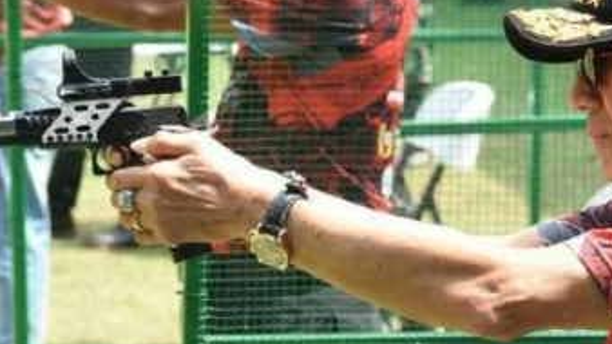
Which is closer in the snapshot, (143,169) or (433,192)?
(143,169)

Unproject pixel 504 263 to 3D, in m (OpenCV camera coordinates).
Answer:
(0.26, 0.12, 5.46)

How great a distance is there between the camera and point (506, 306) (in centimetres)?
544

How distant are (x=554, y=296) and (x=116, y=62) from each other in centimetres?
795

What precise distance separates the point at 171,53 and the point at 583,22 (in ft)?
25.4

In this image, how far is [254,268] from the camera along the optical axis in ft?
27.1

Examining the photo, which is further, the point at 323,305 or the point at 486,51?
the point at 486,51

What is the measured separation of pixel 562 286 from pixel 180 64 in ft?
26.6

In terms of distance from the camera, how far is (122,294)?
1876 centimetres

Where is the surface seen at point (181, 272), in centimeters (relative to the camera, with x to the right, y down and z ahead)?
(-24, 20, 798)

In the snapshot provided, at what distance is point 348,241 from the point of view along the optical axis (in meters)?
5.62

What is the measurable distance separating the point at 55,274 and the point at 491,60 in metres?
7.71

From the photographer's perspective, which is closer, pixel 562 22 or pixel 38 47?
pixel 562 22

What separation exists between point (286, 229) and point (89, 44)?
7.68m

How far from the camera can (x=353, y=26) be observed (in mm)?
8504

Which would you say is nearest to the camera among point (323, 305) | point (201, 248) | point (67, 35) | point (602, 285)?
point (602, 285)

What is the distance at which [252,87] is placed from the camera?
8280mm

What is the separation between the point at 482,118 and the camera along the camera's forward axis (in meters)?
12.0

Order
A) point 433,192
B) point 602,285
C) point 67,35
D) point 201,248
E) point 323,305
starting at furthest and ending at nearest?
point 67,35 → point 433,192 → point 323,305 → point 201,248 → point 602,285

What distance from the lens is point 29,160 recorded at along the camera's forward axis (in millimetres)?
14577

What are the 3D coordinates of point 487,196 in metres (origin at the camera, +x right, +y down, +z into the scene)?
(0.42, 0.06, 9.56)

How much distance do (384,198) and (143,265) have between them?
11304 mm

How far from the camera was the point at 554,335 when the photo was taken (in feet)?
28.1
